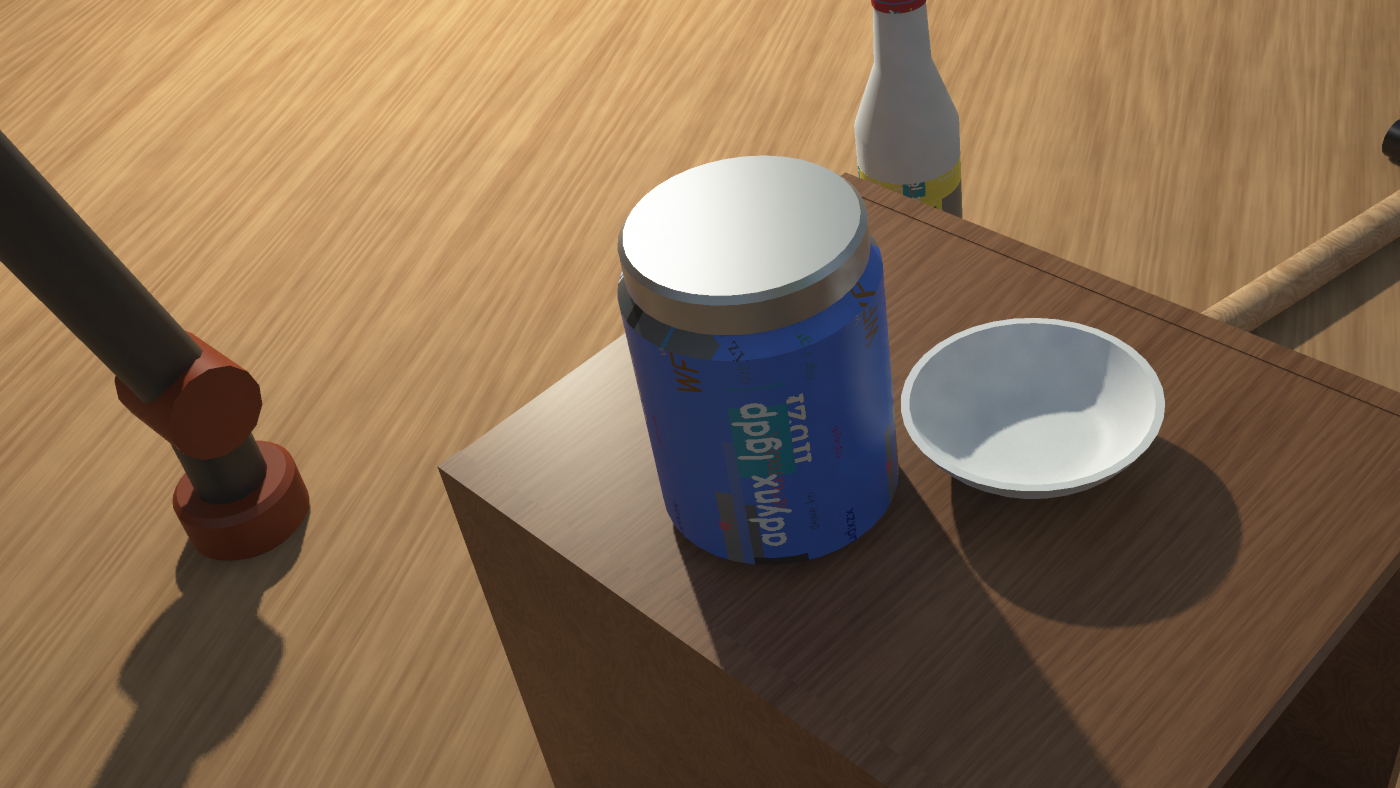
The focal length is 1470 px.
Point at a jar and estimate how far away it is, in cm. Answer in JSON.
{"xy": [761, 356], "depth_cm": 42.6}
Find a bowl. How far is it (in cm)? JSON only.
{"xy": [1032, 407], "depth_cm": 52.6}
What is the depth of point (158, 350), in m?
0.76
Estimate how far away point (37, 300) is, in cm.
109.3
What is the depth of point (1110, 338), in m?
0.52
